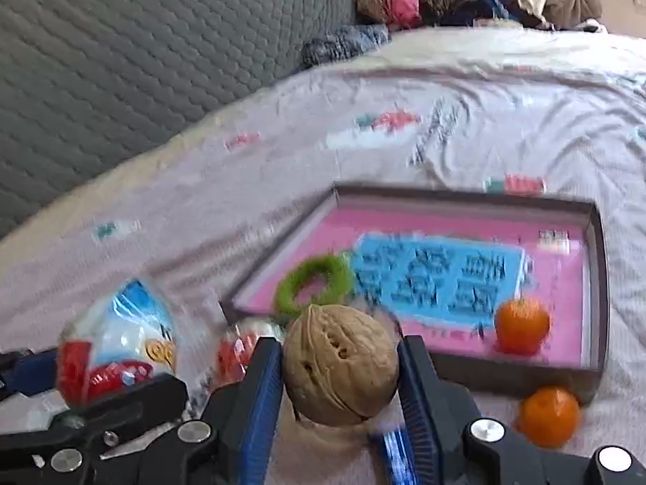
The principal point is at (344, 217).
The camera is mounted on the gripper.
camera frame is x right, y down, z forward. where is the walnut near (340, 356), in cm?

0.0, 3.0, 10.7

